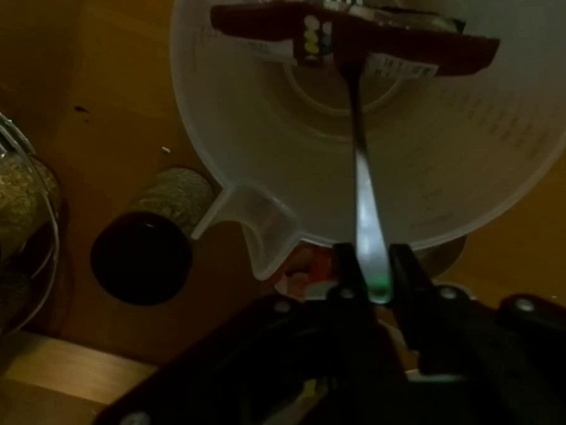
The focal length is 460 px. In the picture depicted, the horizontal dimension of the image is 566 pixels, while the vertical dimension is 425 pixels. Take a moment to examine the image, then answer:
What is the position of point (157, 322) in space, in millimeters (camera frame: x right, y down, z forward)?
(-92, 81, 340)

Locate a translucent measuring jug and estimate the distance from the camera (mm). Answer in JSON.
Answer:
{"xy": [488, 149], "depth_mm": 189}

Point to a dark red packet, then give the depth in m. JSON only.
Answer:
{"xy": [419, 50], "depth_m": 0.170}

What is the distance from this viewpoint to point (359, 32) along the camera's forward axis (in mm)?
171

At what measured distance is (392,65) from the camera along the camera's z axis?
181mm

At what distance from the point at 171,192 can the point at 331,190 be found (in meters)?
0.093

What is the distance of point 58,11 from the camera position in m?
0.258

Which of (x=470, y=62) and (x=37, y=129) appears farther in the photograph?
(x=37, y=129)

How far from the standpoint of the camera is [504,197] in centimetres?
16.8

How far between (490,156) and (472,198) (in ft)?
0.066

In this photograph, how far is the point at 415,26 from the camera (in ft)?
0.555

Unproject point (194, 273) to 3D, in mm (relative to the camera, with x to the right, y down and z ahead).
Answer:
(-62, 42, 324)

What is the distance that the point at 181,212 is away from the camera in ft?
0.786

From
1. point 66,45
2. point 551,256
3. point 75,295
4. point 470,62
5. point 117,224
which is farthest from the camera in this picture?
point 75,295

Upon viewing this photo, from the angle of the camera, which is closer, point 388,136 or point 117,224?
point 117,224

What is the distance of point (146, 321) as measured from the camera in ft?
1.116

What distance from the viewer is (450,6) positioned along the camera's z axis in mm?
223

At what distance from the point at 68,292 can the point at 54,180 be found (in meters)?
0.096

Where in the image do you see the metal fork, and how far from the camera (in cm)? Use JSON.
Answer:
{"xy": [368, 213], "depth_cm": 17.5}

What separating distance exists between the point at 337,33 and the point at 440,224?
0.274ft
